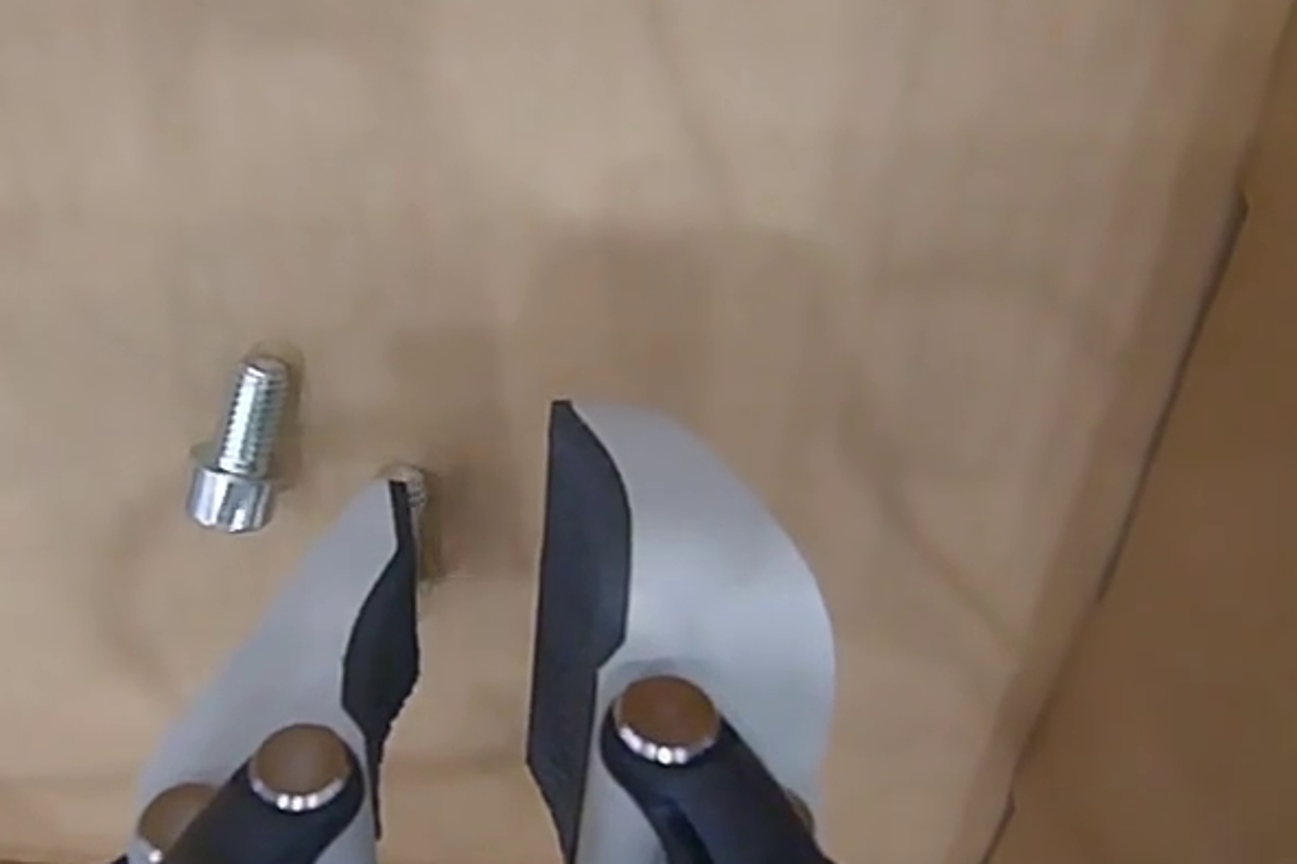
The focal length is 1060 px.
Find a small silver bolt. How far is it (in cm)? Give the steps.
Location: (237, 473)
Edge pixels: (225, 531), (252, 353)
Size in pixels = √((252 − 225)² + (531 − 353)²) = 180 px
True size ≈ 2.4 cm
Distance = focal length × true size / size in pixels = 1060 × 2.4 / 180 = 14.1 cm
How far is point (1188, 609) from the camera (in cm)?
13.4
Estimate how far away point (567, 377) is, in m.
0.143
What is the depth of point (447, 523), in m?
0.155
